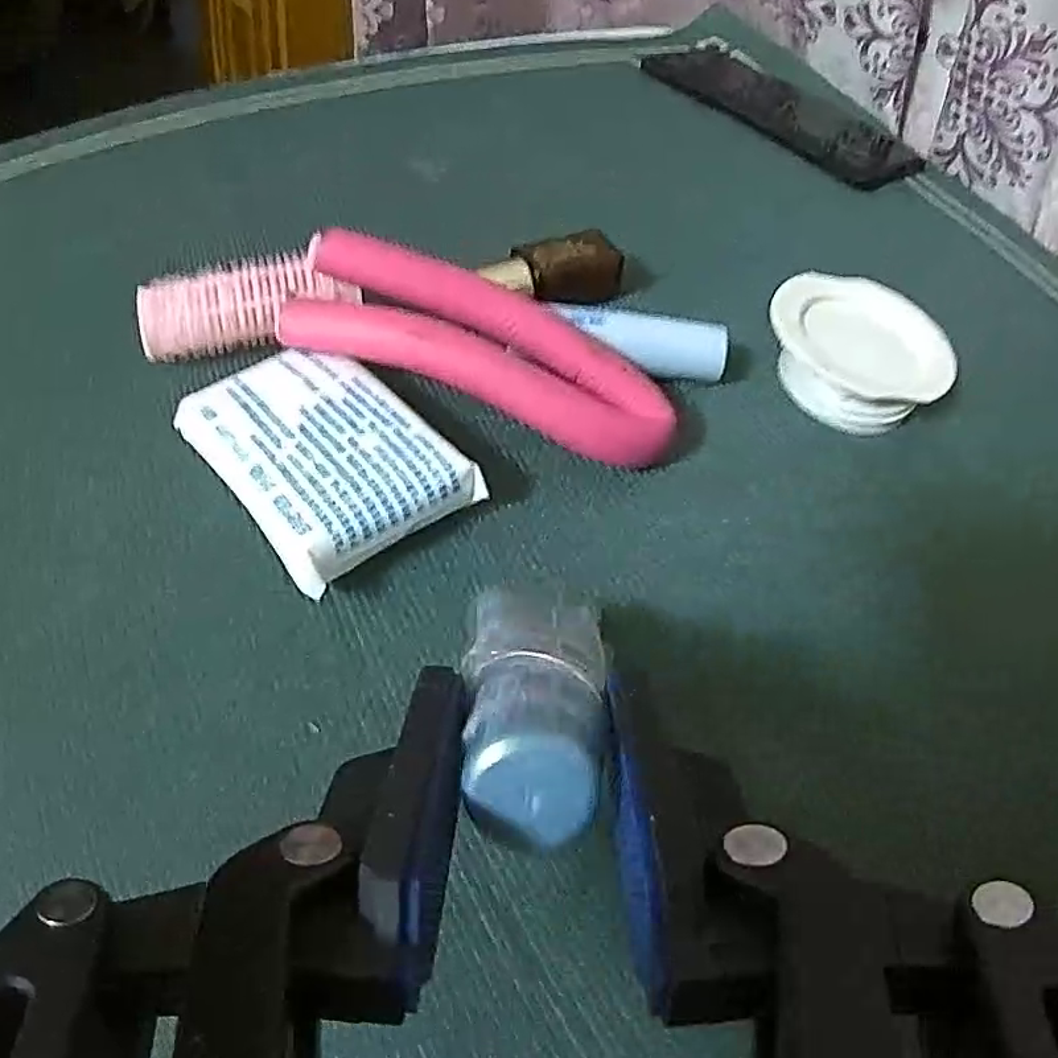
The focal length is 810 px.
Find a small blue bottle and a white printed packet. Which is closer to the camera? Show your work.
Small blue bottle: pixel (534, 778), depth: about 10.3 cm
White printed packet: pixel (333, 474), depth: about 19.2 cm
Compare the depths: 10.3 < 19.2
Closer: small blue bottle
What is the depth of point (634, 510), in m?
0.220
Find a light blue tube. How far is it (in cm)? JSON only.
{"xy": [655, 341], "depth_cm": 24.6}
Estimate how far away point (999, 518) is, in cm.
23.1
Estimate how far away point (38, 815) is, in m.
0.144
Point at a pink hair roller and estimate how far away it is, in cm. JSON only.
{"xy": [208, 316], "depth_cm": 22.7}
